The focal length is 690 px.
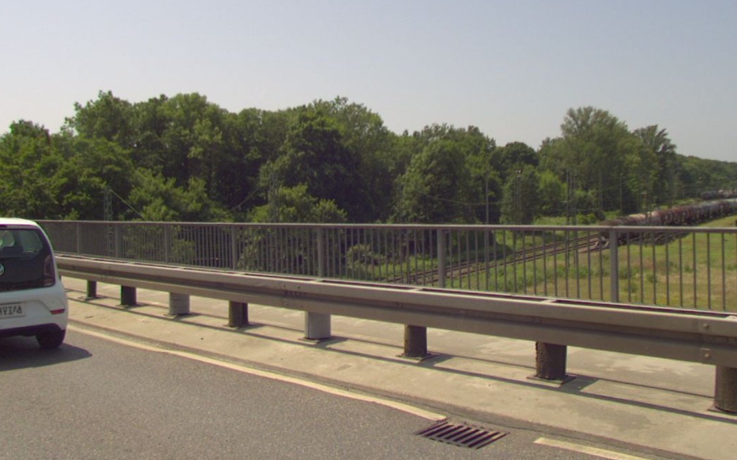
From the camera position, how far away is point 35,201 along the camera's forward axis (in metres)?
67.6

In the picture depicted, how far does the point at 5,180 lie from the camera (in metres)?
70.2

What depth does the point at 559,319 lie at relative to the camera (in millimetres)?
52547

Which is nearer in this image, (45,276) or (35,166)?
(45,276)

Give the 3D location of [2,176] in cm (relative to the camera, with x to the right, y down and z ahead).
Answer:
(-3975, -560, 7297)

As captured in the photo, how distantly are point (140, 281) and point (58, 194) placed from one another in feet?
217

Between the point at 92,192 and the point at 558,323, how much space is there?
47386 mm

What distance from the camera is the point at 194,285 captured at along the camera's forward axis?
837cm

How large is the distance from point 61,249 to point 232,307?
2.88 m

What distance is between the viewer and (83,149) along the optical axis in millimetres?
76264

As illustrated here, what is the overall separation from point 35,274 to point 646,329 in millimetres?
47299

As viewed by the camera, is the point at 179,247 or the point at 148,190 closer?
the point at 179,247

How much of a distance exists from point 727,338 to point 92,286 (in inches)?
1833

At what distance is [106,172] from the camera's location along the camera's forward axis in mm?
75822

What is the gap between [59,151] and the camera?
7590 centimetres

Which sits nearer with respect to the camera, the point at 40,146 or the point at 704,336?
the point at 704,336

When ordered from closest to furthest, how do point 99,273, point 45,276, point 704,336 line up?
point 45,276, point 99,273, point 704,336

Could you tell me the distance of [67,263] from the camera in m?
6.40

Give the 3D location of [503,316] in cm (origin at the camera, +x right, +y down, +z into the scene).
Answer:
(1025, 646, 5431)

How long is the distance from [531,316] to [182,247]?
4387 cm

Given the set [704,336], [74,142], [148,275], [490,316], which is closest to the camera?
[148,275]

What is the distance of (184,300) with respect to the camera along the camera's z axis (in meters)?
9.04

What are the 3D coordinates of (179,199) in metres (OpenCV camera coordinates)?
(-21.85, -3.45, 78.59)
